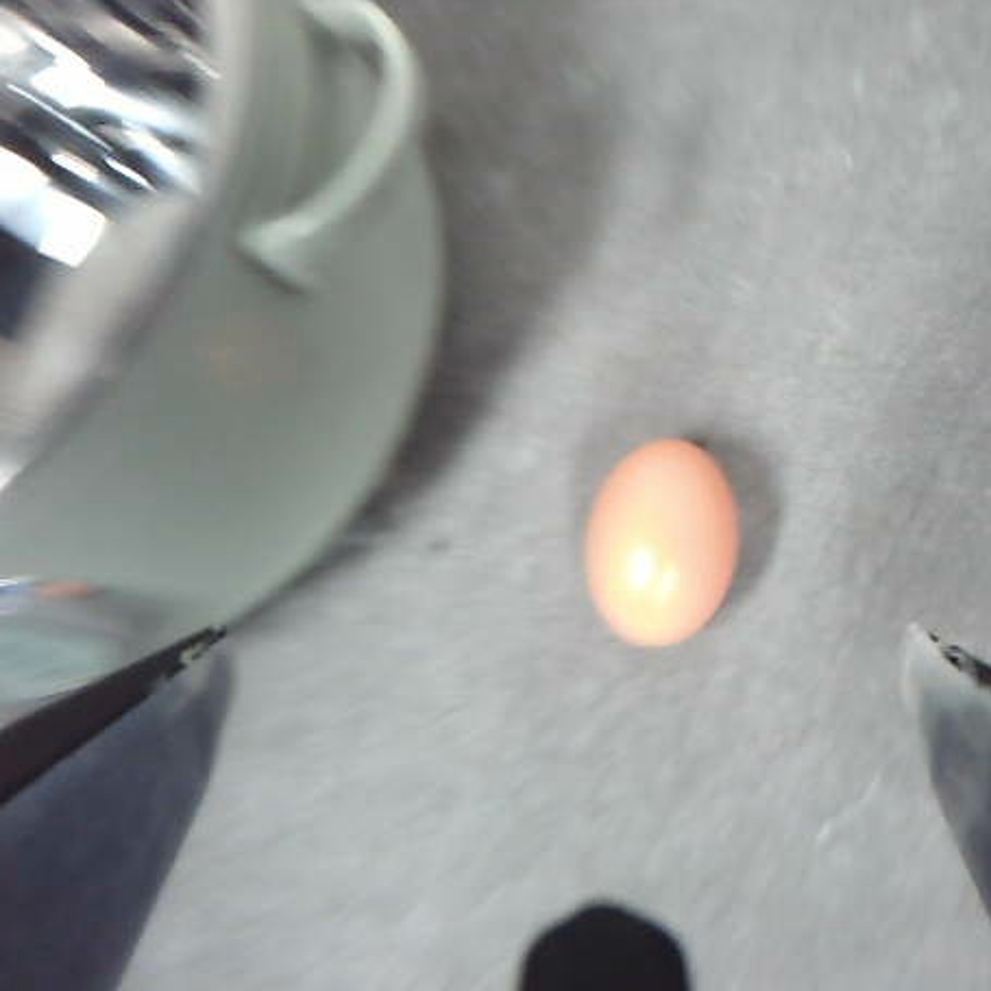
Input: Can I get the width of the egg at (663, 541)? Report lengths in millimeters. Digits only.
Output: 44
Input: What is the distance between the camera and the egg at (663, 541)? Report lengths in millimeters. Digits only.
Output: 268
